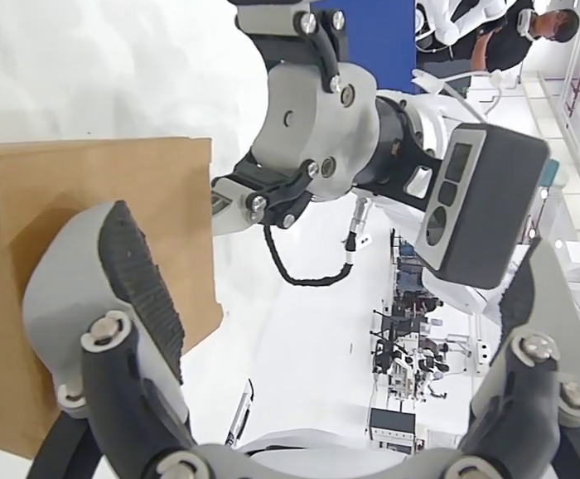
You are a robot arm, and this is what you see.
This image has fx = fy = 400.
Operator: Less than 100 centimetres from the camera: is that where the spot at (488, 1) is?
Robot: No.
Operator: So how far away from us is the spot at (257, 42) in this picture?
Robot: 20.0 centimetres.
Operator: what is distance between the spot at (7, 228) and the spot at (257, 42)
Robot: 15.2 centimetres.
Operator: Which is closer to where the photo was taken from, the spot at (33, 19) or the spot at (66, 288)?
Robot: The spot at (66, 288).
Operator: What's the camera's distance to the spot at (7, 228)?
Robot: 9.6 centimetres.
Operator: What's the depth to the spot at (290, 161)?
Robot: 20.6 centimetres.
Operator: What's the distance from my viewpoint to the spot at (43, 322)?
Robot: 8.3 centimetres.
